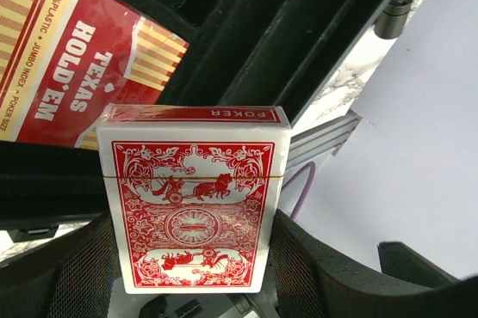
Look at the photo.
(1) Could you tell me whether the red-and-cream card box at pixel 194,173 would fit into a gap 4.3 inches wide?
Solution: Yes
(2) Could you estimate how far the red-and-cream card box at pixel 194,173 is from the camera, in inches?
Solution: Roughly 4.6 inches
